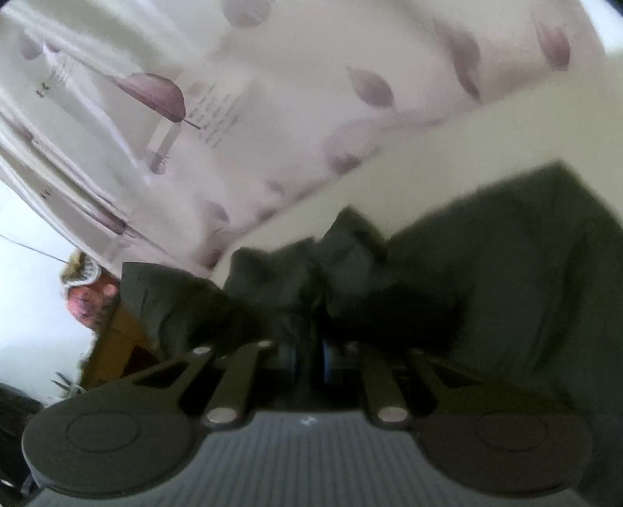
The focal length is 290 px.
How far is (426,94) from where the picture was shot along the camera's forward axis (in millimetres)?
368

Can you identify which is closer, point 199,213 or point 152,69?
point 152,69

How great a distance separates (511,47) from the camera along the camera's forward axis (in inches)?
9.30

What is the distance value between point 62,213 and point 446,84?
4.369ft

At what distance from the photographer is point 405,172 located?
396mm

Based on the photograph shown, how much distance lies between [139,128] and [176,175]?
6.27 inches

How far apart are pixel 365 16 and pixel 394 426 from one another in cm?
43.6

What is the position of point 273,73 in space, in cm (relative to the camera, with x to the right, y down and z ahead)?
(-5.3, -28.2, 40.0)

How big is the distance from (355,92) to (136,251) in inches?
41.75

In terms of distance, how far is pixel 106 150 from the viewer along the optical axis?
590 mm

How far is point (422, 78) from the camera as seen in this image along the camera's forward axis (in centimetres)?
34.9

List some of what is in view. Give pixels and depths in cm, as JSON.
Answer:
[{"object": "curtain", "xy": [273, 97], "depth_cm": 43.3}]

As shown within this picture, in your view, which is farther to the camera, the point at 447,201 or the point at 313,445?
the point at 447,201

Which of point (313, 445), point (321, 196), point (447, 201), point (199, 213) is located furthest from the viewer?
point (199, 213)

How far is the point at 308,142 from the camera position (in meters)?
0.494

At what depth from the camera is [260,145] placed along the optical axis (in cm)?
50.0

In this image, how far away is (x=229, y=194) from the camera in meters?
0.680

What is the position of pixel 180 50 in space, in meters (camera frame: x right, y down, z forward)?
(-0.206, -0.325, 0.357)
